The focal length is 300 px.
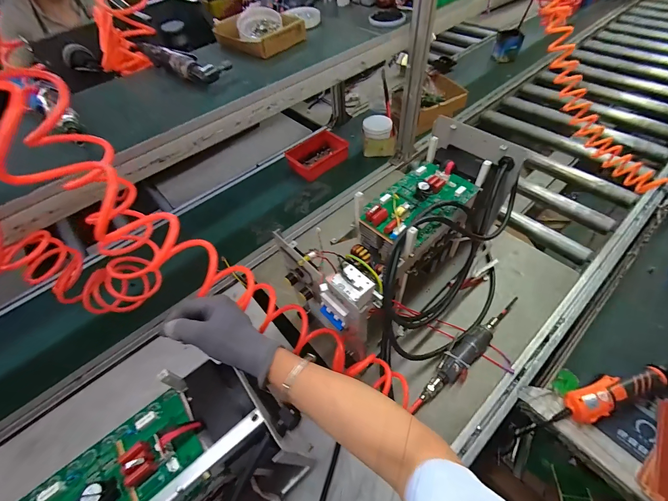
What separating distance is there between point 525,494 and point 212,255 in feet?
3.233

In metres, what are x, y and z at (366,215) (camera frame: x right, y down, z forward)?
(0.058, -0.064, 0.547)

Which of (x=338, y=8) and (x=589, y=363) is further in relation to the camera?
(x=338, y=8)

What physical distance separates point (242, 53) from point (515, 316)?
2.835 ft

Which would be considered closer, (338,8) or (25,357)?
(25,357)

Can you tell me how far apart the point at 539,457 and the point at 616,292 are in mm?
496

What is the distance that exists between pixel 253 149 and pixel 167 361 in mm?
956

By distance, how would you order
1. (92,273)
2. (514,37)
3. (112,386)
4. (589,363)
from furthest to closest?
(514,37)
(112,386)
(589,363)
(92,273)

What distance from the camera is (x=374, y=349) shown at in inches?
25.38

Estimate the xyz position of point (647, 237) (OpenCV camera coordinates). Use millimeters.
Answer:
(806, -34, 772)

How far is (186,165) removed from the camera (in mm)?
1109

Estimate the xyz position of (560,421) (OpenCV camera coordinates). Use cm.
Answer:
(40.5, 30.5, 53.6)

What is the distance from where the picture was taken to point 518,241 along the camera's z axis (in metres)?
0.791

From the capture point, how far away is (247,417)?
325mm

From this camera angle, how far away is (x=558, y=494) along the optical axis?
2.506 feet

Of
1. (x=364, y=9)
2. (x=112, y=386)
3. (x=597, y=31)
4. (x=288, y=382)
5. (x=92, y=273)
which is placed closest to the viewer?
(x=288, y=382)

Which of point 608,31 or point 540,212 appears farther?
point 608,31

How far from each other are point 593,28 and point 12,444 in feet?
9.460

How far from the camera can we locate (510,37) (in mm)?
1409

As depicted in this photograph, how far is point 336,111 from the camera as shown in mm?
1168

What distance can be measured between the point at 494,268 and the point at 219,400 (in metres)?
0.674

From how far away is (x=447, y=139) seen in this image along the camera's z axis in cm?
66.0

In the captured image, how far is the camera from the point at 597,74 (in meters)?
1.482
